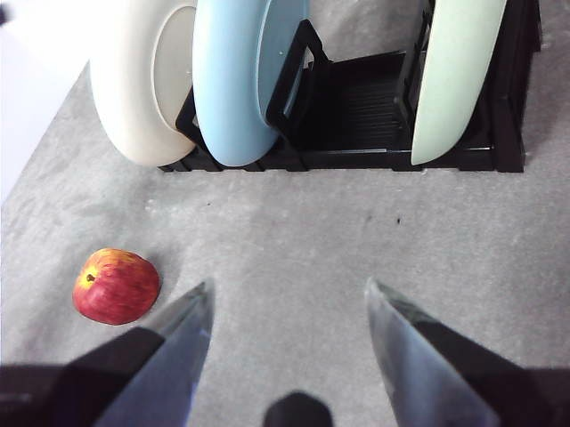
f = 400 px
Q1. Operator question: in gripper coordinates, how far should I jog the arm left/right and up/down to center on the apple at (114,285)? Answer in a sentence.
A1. The gripper should go 162 millimetres to the left and 123 millimetres down.

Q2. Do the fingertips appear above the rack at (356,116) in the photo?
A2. No.

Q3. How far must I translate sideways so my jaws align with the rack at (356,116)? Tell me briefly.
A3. 60 millimetres to the right, approximately.

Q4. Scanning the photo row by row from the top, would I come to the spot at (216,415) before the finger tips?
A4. No.

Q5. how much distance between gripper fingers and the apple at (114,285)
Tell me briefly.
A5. Close to 289 millimetres.

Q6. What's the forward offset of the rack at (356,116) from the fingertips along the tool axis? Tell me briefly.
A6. Roughly 261 millimetres.

